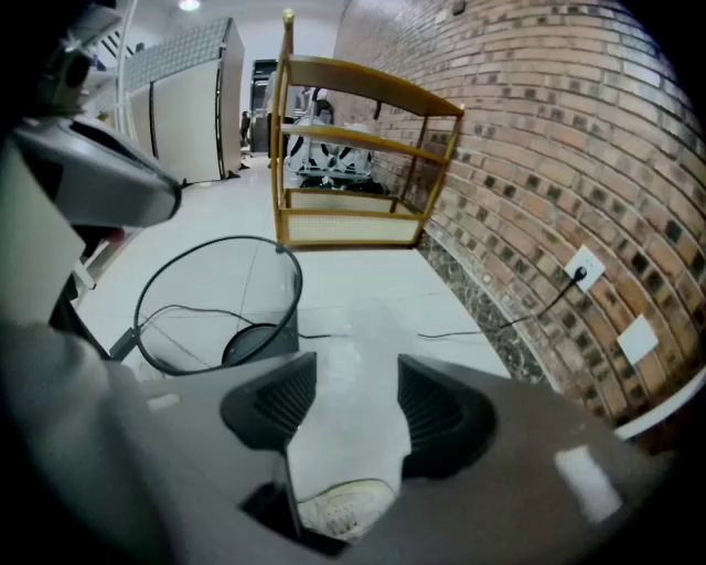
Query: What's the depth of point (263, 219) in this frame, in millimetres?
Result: 836 mm
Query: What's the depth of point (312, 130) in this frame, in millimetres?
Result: 382 mm
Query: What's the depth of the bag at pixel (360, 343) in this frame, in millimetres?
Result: 427 mm
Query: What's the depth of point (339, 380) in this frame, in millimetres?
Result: 349 mm
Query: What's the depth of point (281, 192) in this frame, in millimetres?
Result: 669 mm
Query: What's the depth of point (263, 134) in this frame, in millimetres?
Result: 3196 mm
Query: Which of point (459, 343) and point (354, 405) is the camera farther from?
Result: point (459, 343)
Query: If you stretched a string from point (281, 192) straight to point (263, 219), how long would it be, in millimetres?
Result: 255 mm
